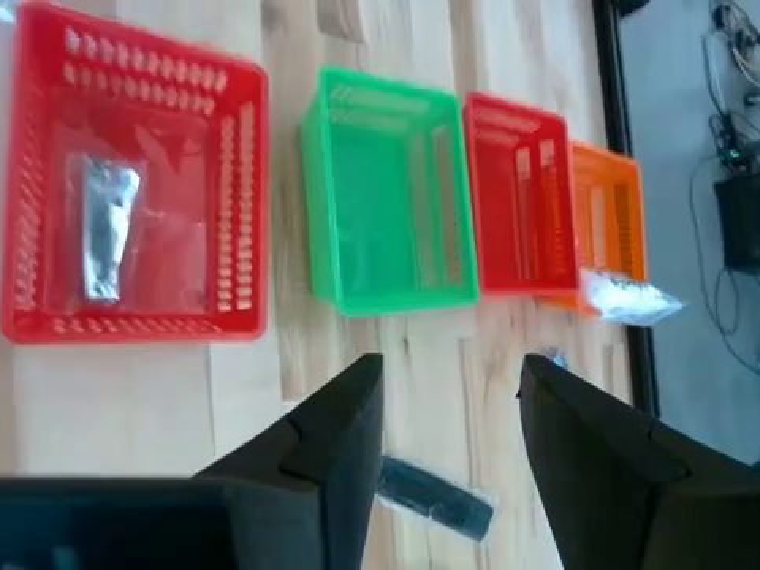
- the slim silvery-and-dark packet seen at 110,176 max extent: 7.7 centimeters
- the slim silvery-and-dark packet seen at 110,176 distance to camera: 27.7 centimeters
